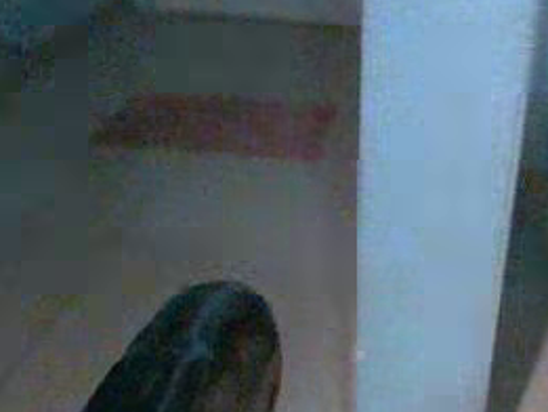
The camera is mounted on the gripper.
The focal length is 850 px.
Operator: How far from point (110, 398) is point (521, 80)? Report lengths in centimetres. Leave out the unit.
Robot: 63.3
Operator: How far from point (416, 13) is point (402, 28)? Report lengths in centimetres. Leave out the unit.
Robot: 1.7
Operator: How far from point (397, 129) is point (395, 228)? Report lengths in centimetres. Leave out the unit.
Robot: 9.6
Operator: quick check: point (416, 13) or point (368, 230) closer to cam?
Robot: point (416, 13)
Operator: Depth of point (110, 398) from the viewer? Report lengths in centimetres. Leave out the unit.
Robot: 7.9
